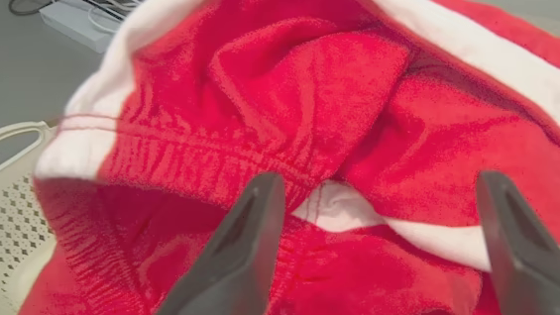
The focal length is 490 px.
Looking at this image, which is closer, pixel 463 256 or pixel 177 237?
pixel 463 256

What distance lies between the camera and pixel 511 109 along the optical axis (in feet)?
0.51

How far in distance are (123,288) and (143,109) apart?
0.05 meters

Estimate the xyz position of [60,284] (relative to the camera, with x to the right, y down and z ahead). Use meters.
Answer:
(-0.070, 0.042, 0.177)

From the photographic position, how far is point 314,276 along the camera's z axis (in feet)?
0.43

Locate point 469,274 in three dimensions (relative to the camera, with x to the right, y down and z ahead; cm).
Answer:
(5.0, 3.2, 12.3)

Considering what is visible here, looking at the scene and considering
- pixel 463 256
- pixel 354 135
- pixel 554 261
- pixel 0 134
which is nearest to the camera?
pixel 554 261

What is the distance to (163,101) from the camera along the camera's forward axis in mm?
148

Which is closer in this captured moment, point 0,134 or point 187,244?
point 187,244

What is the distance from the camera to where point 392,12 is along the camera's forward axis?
15.5 cm

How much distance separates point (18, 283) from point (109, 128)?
0.58 m

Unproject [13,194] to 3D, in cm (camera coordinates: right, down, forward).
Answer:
(-30.4, 4.3, 64.2)

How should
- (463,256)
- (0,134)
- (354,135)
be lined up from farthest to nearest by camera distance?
(0,134) → (354,135) → (463,256)

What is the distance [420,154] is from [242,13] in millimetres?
73

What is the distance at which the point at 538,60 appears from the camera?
16.8 cm

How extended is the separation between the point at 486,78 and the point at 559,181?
0.138ft

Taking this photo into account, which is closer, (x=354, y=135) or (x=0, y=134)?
(x=354, y=135)

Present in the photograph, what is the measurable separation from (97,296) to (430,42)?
13.0 centimetres

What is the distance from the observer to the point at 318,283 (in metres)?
0.13

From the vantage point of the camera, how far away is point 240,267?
8.3 cm

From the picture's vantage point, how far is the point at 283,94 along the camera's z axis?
15.1 centimetres

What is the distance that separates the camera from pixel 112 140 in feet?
0.46

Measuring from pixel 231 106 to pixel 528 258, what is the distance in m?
0.10
